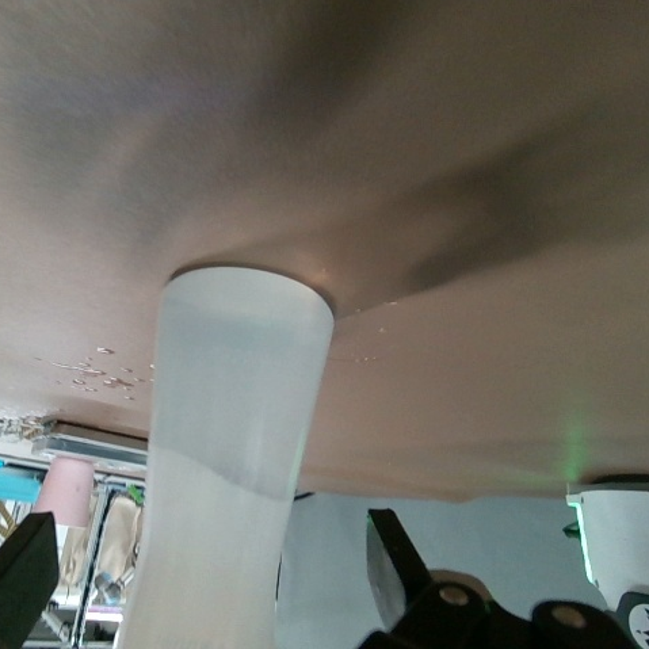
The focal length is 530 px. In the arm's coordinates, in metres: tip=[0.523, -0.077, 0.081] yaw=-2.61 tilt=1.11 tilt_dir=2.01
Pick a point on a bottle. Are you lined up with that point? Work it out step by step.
Bottle: at (233, 458)
Spot straight below the gripper: (242, 353)
Error right in the picture ≈ 0.003 m
Error up in the picture ≈ -0.007 m
Picture right, in the arm's axes = (cos(yaw), sin(yaw)) = (cos(-2.61), sin(-2.61)) = (-0.862, -0.507)
Picture up, in the arm's axes = (-sin(yaw), cos(yaw)) = (0.507, -0.862)
Move = error right × picture right + error up × picture up = 0.003 × (-0.862, -0.507) + (-0.007) × (0.507, -0.862) = (-0.006, 0.005) m
Goal = tip + move = (0.523, -0.077) + (-0.006, 0.005) = (0.517, -0.072) m
Distance to move = √((-0.006)² + 0.005²) = 0.008 m
Lined up (within 0.02 m)? 0.008 < 0.02, so yes
